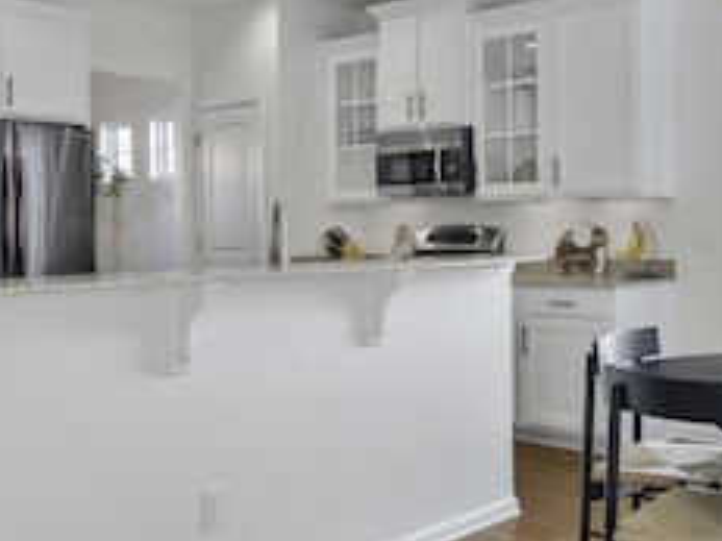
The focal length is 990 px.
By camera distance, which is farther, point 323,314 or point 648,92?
point 648,92

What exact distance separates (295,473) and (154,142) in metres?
4.91

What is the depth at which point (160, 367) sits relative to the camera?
116 inches

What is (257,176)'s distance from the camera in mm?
7023

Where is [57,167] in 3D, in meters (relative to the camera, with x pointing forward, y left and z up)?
(6.19, 1.66, 0.60)

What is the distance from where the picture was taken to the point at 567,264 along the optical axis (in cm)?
542

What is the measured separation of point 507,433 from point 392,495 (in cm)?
69

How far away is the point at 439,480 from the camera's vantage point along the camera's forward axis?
3764 mm

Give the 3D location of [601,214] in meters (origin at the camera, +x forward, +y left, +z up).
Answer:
(5.44, -1.36, 0.32)

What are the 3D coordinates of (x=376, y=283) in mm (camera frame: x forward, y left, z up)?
(3423, -70, -41)

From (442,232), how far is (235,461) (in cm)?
324

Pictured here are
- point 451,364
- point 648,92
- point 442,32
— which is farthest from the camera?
point 442,32

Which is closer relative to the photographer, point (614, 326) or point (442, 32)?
point (614, 326)

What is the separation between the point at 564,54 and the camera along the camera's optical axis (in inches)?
203

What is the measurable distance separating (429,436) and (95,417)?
4.29 feet

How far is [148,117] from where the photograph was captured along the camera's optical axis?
7751 mm

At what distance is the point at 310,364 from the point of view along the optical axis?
10.9ft

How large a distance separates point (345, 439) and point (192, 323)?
756 mm

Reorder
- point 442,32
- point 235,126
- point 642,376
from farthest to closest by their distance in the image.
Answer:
point 235,126
point 442,32
point 642,376

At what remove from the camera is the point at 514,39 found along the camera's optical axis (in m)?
5.49

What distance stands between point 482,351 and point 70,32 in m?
3.53

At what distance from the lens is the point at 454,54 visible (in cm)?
575

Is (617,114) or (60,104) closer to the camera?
(617,114)
